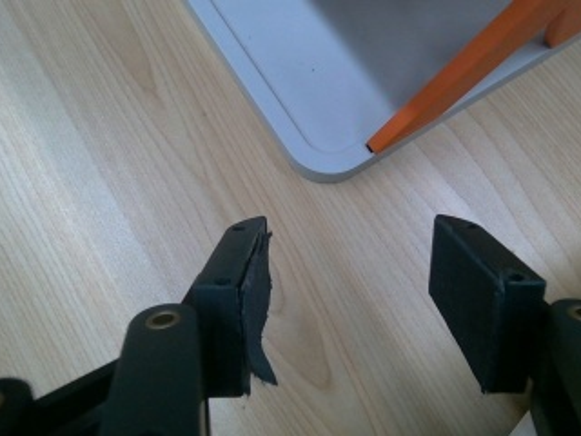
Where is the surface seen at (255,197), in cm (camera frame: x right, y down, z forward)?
(-1.6, -0.9, 18.0)

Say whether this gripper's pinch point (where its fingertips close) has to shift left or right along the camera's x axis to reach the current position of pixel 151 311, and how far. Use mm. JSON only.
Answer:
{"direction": "left", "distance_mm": 41}

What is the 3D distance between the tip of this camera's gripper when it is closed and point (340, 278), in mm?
64

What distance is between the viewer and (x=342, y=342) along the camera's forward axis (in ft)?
0.55

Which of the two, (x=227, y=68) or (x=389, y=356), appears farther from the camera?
(x=227, y=68)

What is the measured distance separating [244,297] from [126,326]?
0.12 m

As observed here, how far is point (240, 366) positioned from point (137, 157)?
13.8 centimetres

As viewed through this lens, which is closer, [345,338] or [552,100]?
[345,338]

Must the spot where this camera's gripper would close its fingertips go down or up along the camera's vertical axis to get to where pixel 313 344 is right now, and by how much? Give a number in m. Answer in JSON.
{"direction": "down", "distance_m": 0.047}

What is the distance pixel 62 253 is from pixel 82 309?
0.03m

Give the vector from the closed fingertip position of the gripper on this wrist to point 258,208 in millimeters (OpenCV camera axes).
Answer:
(-31, -11, 67)

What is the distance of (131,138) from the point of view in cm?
18.7

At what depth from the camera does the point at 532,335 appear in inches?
2.71

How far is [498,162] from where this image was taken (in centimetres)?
18.3

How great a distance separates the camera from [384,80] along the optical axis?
0.18m

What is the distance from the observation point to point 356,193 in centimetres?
18.0

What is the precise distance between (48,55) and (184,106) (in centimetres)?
7.1

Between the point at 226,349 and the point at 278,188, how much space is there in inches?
4.49

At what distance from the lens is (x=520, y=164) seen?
18.3 cm

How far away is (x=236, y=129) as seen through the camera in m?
0.19

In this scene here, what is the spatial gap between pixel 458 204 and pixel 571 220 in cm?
5.5

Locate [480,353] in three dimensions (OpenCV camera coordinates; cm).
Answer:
(3.8, 2.7, 7.5)

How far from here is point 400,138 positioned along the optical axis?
168 millimetres

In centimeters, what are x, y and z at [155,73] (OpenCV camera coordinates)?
(-6.5, -6.9, 19.4)
